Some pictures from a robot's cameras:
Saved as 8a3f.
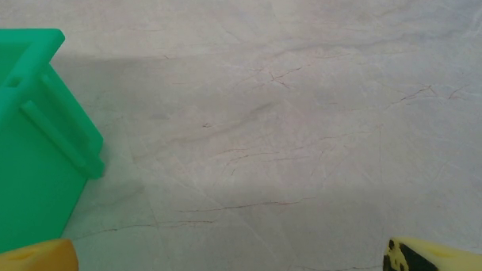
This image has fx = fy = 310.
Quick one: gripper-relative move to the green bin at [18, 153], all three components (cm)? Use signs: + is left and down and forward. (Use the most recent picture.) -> 8.7, -1.0, 4.4
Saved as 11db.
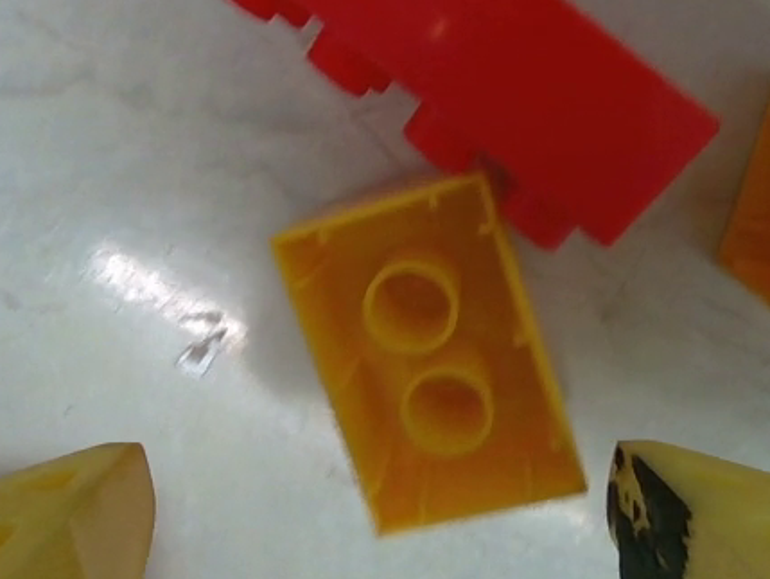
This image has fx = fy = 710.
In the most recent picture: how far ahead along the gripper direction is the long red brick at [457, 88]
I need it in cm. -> 1.3
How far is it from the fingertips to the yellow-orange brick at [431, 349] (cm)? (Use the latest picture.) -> 1.9
